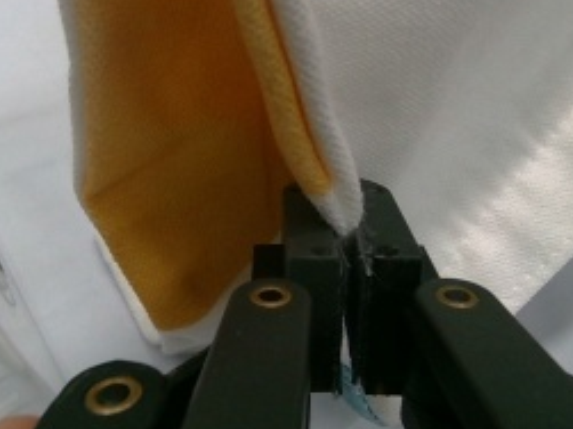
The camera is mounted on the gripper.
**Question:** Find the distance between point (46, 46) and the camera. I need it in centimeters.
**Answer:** 22.3 centimetres

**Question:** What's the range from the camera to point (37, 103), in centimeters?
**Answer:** 20.1 centimetres

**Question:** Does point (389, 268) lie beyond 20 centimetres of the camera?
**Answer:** No

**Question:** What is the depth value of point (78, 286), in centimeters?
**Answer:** 15.5 centimetres

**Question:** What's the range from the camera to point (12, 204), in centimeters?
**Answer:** 17.1 centimetres

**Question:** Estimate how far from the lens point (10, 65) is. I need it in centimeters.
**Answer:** 21.4 centimetres

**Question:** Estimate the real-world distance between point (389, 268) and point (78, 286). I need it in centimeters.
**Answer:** 11.3 centimetres

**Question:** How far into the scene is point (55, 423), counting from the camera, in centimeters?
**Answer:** 5.5 centimetres

